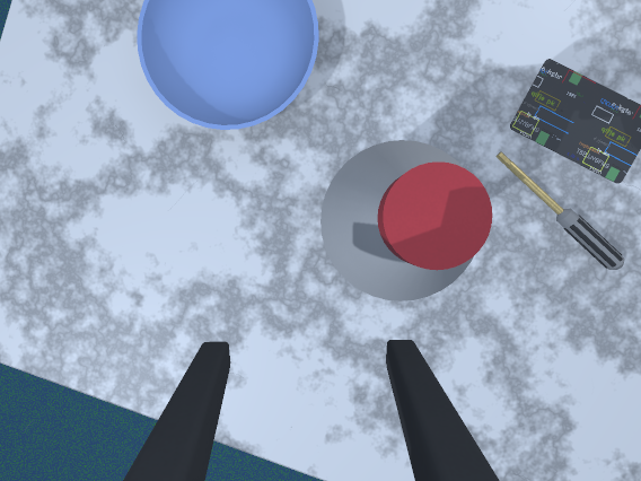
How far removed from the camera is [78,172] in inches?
12.63

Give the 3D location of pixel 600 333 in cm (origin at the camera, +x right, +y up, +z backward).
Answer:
(19.7, -6.6, -32.0)

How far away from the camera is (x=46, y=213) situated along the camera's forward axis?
0.322 metres

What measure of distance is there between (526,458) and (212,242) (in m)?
0.275

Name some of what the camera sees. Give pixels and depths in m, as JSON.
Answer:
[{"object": "bottle", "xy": [411, 220], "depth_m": 0.125}, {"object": "card", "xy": [584, 121], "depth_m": 0.316}, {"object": "bowl", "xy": [227, 36], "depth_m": 0.314}, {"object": "screwdriver", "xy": [572, 222], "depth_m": 0.307}]

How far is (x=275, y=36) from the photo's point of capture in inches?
12.35

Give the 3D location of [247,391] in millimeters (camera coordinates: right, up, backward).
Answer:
(-54, -111, -323)

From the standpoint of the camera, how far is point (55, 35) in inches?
12.56

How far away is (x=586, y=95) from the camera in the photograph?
31.6 centimetres

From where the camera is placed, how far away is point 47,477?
96.6 cm

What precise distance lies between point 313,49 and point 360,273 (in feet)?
0.588

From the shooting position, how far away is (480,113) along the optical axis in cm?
31.8

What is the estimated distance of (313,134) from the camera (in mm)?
319

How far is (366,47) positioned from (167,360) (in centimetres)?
26.7

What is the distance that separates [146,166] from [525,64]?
0.909ft
